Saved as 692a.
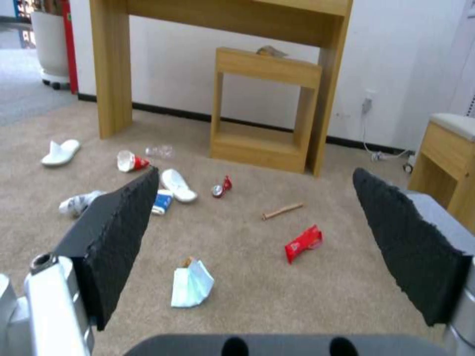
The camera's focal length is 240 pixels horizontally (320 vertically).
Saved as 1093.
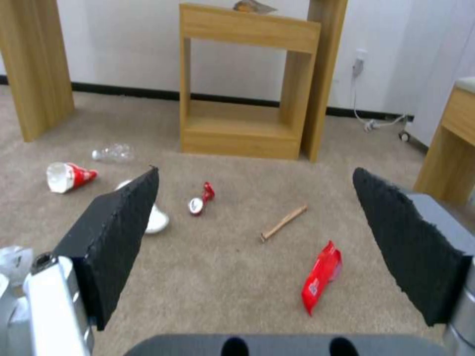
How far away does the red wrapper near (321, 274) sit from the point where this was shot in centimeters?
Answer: 65.5
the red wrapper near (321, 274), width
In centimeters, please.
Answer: 5.7
